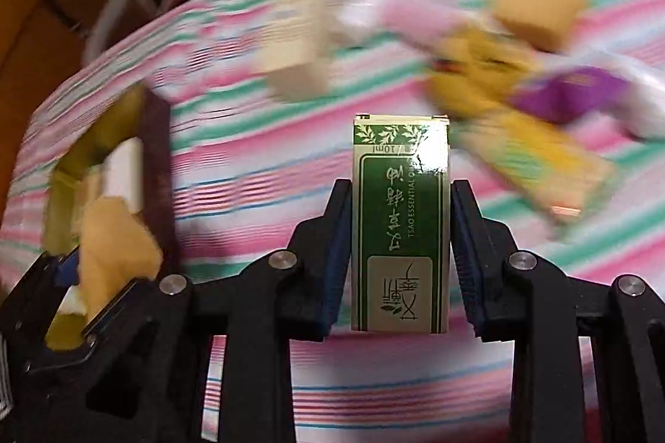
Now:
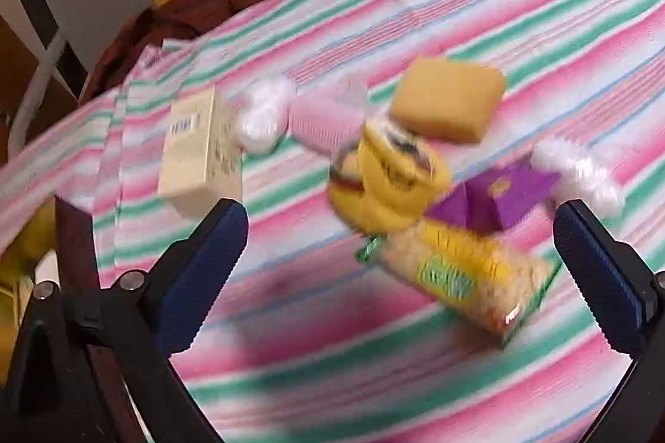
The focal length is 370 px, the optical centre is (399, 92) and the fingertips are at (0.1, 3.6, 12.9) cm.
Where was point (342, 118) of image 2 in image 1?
[442, 16]
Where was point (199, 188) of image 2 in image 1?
[300, 66]
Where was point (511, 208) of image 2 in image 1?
[588, 100]
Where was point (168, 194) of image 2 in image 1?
[269, 74]
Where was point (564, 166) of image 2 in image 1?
[635, 78]
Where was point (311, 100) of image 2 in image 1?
[411, 0]
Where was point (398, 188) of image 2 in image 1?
[496, 72]
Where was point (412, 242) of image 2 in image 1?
[499, 127]
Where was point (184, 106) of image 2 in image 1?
out of view
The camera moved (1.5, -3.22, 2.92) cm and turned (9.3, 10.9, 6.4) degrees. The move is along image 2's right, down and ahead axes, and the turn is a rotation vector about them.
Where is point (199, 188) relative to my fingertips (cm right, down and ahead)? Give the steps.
In image 1: (300, 66)
Lens distortion: too large to triangulate
Depth by eye ~ 22.7 cm
Right of the camera ~ -14.1 cm
Down from the camera ~ 6.8 cm
Offset = (right, down, depth) - fingertips = (-14.1, 6.8, 22.7) - (0.1, 3.6, 12.9) = (-14.2, 3.2, 9.8) cm
Between the fingers? no
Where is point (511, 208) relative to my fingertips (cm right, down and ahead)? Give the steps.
In image 1: (588, 100)
Lens distortion: too large to triangulate
Depth by eye ~ 17.5 cm
Right of the camera ~ 5.7 cm
Down from the camera ~ 5.9 cm
Offset = (right, down, depth) - fingertips = (5.7, 5.9, 17.5) - (0.1, 3.6, 12.9) = (5.6, 2.3, 4.6) cm
Between the fingers? no
